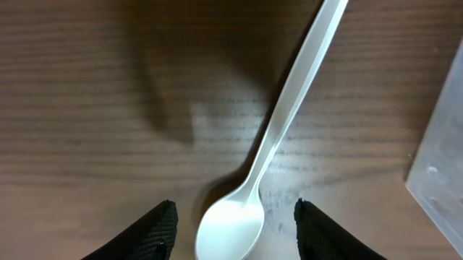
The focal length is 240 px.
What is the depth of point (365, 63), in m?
0.102
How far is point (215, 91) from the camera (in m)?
0.107
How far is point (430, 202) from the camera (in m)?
0.121
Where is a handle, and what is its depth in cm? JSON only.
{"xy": [319, 37], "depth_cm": 9.6}
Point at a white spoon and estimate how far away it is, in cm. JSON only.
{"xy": [232, 221], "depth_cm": 14.3}
